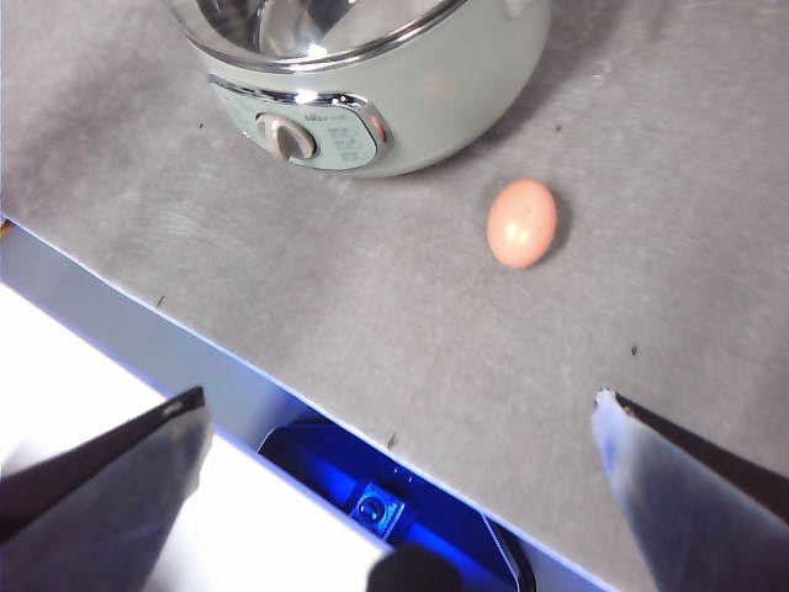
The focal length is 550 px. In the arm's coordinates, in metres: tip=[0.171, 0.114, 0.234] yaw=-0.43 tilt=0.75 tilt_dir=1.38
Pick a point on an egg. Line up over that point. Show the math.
Egg: pixel (520, 223)
Going straight down, the gripper lands at: (481, 462)
Gap right in the image: about 0.034 m
Gap up in the image: about 0.140 m
Image right, in the arm's axes = (cos(yaw), sin(yaw)) = (cos(-0.43), sin(-0.43)) = (0.909, -0.417)
Image up, in the arm's axes = (-sin(yaw), cos(yaw)) = (0.417, 0.909)
Move = gap right * image right + gap up * image up = 0.034 * (0.909, -0.417) + 0.140 * (0.417, 0.909) = (0.089, 0.113) m
Target = tip + move = (0.171, 0.114) + (0.089, 0.113) = (0.260, 0.227) m
Distance to move = sqrt(0.089^2 + 0.113^2) = 0.144 m
Lined up before the move (within 0.02 m)? 0.144 >= 0.02, so no
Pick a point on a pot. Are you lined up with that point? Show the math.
Pot: pixel (419, 86)
Going straight down, the gripper lands at: (481, 462)
Gap right in the image: about -0.018 m
Gap up in the image: about 0.198 m
Image right, in the arm's axes = (cos(yaw), sin(yaw)) = (cos(-0.43), sin(-0.43)) = (0.909, -0.417)
Image up, in the arm's axes = (-sin(yaw), cos(yaw)) = (0.417, 0.909)
Move = gap right * image right + gap up * image up = -0.018 * (0.909, -0.417) + 0.198 * (0.417, 0.909) = (0.066, 0.187) m
Target = tip + move = (0.171, 0.114) + (0.066, 0.187) = (0.237, 0.301) m
Distance to move = sqrt(0.066^2 + 0.187^2) = 0.198 m
Lined up (within 0.02 m)? 0.198 >= 0.02, so no
